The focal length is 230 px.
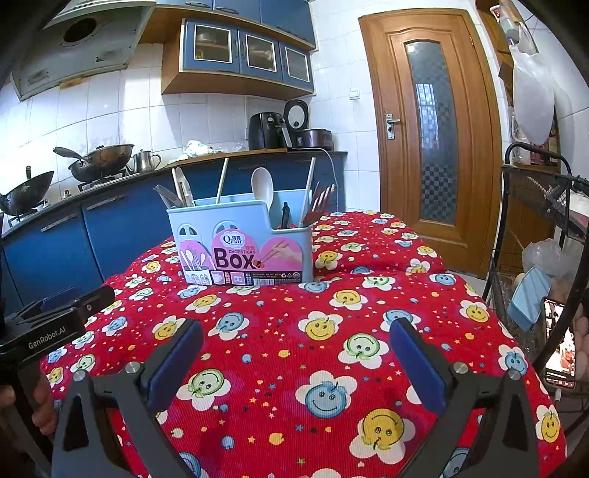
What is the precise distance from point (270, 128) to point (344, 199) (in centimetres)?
77.9

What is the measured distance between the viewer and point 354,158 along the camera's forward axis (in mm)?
1510

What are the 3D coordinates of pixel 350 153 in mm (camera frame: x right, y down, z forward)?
(406, -755, 1514)

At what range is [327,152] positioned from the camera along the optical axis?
1379 millimetres

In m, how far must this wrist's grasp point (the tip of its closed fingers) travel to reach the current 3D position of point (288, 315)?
0.086

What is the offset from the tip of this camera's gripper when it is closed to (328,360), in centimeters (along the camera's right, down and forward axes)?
(2.4, 4.3, 2.7)

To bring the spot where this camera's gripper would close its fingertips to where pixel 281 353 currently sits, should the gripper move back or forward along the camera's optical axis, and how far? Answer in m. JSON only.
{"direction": "forward", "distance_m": 0.040}

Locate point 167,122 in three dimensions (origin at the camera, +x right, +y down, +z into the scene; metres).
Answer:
(-0.753, -0.789, 1.005)

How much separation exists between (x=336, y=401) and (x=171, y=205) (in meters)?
0.295

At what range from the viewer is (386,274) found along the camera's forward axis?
28.7 cm

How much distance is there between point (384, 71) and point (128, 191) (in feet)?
5.292

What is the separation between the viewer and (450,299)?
0.197 meters

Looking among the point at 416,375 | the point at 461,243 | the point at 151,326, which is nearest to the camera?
the point at 416,375

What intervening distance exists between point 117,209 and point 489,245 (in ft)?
6.294

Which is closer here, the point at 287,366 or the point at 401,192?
the point at 287,366

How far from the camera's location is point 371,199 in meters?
1.548

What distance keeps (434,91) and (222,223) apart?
1536 millimetres

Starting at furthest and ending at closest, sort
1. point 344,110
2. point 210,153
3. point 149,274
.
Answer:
point 344,110 → point 210,153 → point 149,274

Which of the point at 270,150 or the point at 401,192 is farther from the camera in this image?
the point at 401,192

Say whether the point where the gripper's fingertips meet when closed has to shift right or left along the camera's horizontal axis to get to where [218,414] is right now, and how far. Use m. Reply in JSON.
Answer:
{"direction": "left", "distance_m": 0.052}

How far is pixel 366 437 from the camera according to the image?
0.093m

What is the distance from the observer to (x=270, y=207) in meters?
0.302

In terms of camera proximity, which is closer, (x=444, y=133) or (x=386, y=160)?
(x=444, y=133)

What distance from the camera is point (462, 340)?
5.66 inches

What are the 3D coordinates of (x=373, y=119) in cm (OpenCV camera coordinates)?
(54.2, -94.2, 128.6)

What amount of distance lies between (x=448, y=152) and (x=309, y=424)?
152.9 centimetres

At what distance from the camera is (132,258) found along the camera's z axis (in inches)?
25.82
